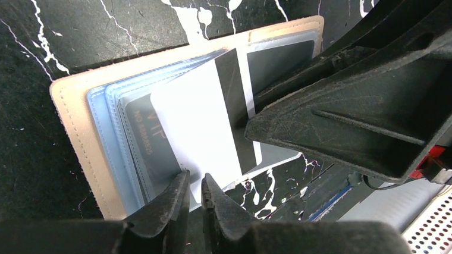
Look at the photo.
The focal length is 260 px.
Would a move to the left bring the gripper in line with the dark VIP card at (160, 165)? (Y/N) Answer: Y
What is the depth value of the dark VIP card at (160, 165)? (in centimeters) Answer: 13.8 centimetres
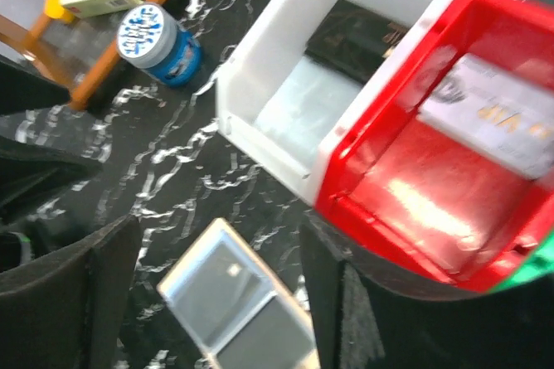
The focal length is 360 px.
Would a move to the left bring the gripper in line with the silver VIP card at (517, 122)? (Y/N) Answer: N
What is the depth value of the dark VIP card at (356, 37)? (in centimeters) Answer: 32.0 centimetres
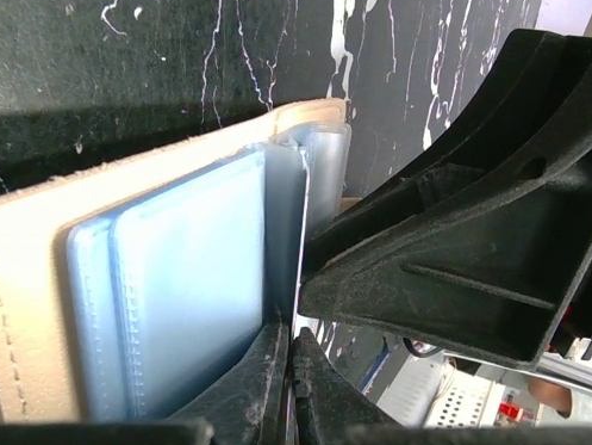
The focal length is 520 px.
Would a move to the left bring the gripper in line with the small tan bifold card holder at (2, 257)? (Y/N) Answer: Y
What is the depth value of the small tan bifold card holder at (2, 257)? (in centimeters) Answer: 7.4 centimetres
